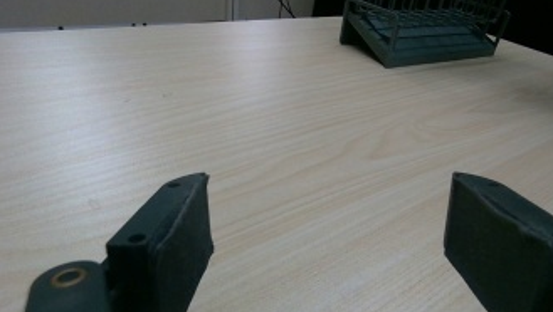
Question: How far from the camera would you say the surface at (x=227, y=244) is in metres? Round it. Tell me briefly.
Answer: Depth: 0.19 meters.

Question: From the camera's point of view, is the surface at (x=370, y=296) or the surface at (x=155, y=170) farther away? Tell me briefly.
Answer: The more distant is the surface at (x=155, y=170).

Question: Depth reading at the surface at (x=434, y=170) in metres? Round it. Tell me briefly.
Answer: Approximately 0.26 meters.

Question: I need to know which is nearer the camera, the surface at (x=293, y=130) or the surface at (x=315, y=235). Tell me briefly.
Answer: The surface at (x=315, y=235) is closer to the camera.

